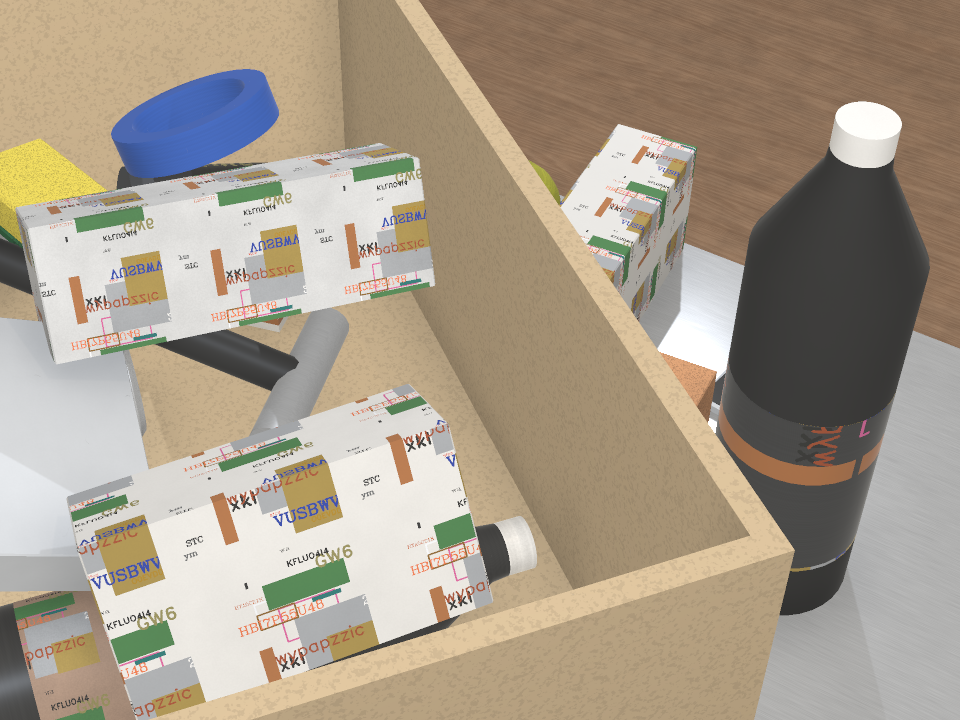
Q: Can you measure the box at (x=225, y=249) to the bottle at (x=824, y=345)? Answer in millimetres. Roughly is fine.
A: 303
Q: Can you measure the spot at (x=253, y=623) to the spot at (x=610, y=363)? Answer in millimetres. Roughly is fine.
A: 209
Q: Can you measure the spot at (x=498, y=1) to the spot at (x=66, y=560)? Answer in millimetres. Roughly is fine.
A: 2522
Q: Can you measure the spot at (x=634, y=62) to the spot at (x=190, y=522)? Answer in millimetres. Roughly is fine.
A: 2407
